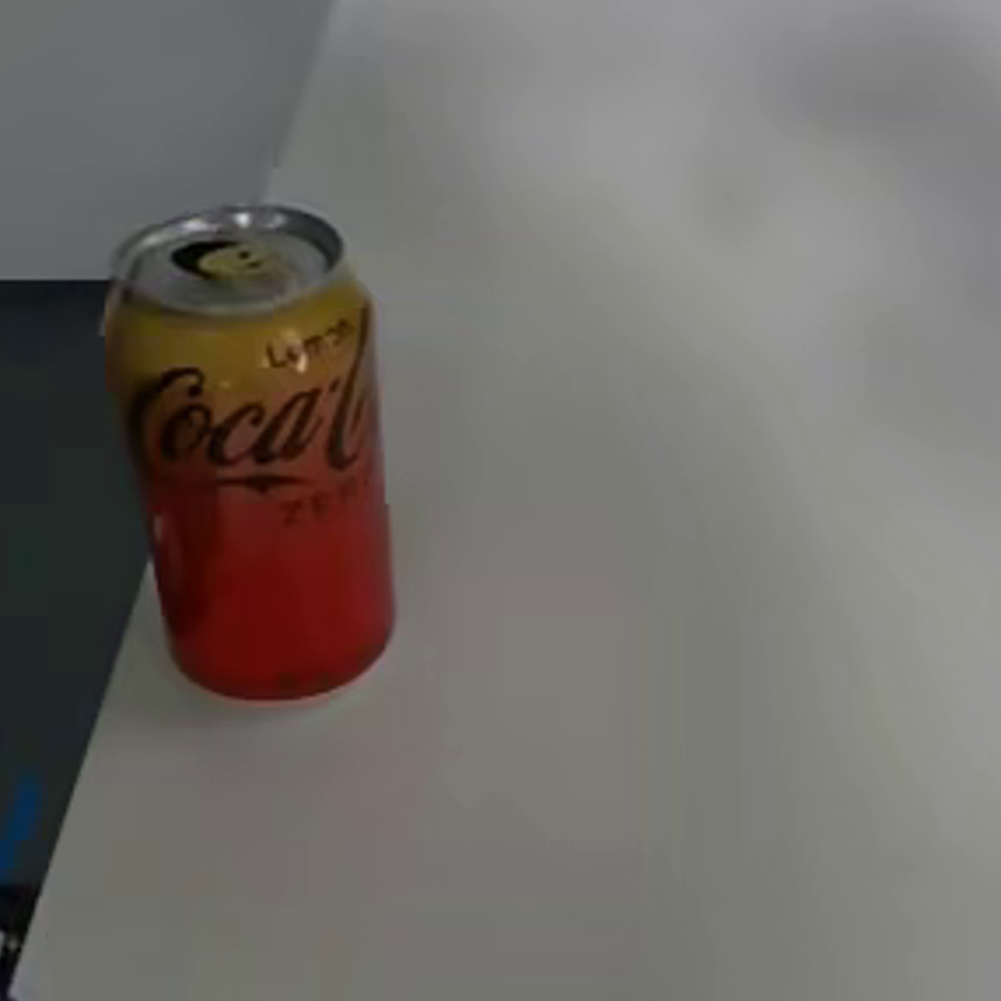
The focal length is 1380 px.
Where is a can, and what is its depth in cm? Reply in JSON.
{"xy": [246, 379], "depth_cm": 30.7}
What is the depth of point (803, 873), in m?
0.341
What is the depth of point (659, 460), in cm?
47.3
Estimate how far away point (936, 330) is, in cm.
55.2
